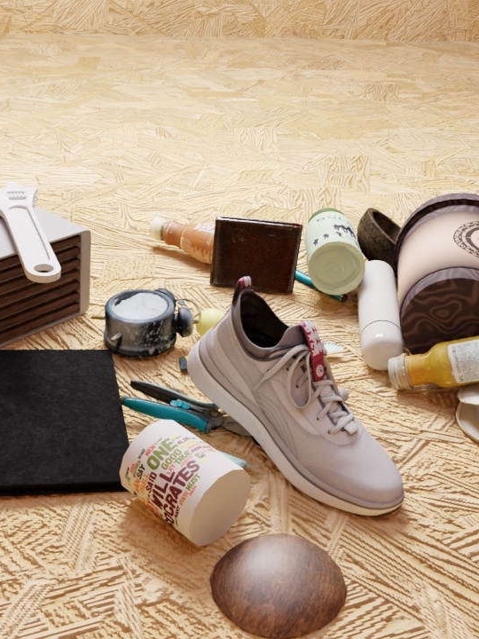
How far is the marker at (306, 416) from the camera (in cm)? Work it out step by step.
Opposite edges: (252, 417), (357, 420)
True size parallel to the image plane ~ 11.2 cm
Apparent size = sqrt((357 - 252)**2 + (420 - 417)**2) = 105 px
Focal length ~ 810 px
Depth = focal length * true size / apparent size = 810 * 11.2 / 105 = 86.4 cm
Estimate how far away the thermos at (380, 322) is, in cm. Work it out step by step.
Opposite edges: (372, 259), (385, 370)
True size parallel to the image plane ~ 14.4 cm
Apparent size = sqrt((385 - 372)**2 + (370 - 259)**2) = 112 px
Depth = focal length * true size / apparent size = 810 * 14.4 / 112 = 104.1 cm
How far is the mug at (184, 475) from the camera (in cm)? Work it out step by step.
Opposite edges: (133, 439), (235, 522)
True size parallel to the image plane ~ 11.7 cm
Apparent size = sqrt((235 - 133)**2 + (522 - 439)**2) = 132 px
Depth = focal length * true size / apparent size = 810 * 11.7 / 132 = 71.8 cm
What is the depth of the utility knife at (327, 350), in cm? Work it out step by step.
Opposite edges: (178, 364), (345, 348)
True size parallel to the image plane ~ 19.9 cm
Apparent size = sqrt((345 - 178)**2 + (364 - 348)**2) = 168 px
Depth = focal length * true size / apparent size = 810 * 19.9 / 168 = 95.9 cm
